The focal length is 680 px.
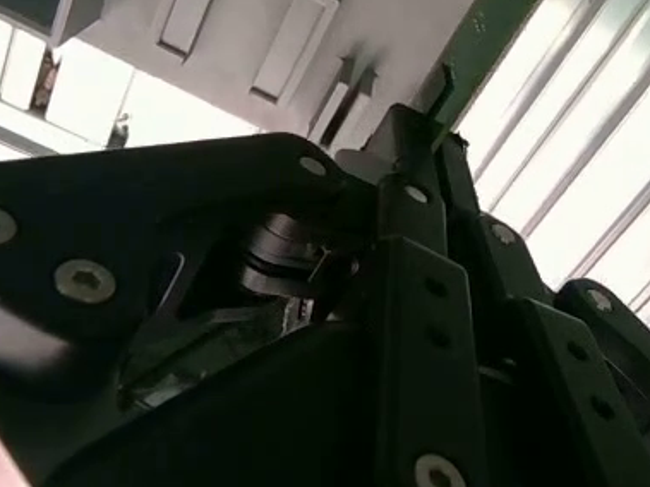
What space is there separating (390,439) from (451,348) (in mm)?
19

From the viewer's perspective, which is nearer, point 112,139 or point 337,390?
point 337,390

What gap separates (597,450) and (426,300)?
2.7cm

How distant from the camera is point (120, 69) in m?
0.313

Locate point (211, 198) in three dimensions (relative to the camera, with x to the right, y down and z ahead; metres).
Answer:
(-0.016, -0.006, 0.096)

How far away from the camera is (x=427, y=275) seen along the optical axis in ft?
0.306

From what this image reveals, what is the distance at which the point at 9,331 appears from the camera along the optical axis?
2.70 inches

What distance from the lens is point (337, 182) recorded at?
11.7cm

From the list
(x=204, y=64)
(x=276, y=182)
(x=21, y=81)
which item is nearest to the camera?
(x=276, y=182)

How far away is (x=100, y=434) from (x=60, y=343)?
0.035 ft

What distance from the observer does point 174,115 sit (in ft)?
1.062

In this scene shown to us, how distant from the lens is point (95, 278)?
0.075 m

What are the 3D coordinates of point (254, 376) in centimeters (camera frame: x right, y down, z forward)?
(-0.8, 1.4, 7.6)

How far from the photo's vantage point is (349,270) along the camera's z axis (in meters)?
0.116

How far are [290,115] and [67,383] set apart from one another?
0.245 meters

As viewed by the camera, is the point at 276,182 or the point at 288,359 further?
the point at 276,182

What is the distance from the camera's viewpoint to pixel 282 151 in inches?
4.44

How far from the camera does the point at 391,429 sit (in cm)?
6.7

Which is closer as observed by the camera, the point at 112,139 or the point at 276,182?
the point at 276,182

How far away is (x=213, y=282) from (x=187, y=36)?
7.91 inches

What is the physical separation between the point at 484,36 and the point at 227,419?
11.2cm

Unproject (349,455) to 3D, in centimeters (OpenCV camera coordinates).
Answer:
(0.3, 2.2, 7.2)

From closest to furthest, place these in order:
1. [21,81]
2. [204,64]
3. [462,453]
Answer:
[462,453], [204,64], [21,81]
